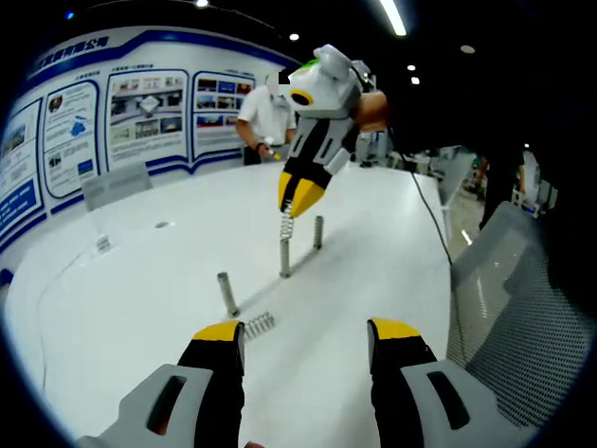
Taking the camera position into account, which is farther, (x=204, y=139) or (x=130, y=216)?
(x=204, y=139)

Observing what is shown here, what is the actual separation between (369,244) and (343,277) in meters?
0.116

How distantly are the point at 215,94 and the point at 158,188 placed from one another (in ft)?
6.088

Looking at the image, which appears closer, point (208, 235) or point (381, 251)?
point (381, 251)

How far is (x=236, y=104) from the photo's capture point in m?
2.258

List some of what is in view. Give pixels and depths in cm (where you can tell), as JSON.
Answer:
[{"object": "strip light", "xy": [391, 13]}, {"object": "spring", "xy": [288, 224], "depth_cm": 24.3}]

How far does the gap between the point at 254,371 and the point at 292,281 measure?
139mm

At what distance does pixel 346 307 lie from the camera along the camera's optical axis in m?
0.225

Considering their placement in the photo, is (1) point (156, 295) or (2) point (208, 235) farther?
(2) point (208, 235)

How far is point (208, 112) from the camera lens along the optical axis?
197.0 centimetres

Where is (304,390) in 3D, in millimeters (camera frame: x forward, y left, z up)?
(129, -5, -143)

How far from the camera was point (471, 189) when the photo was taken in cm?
334.9

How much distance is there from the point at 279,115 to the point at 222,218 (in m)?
1.220

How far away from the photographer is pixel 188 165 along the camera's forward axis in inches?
79.69

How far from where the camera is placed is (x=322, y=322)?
20.4cm

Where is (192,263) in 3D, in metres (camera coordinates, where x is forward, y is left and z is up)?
(0.292, 0.173, -0.064)

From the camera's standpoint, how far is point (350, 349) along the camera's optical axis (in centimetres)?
16.9

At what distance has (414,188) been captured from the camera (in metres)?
0.863
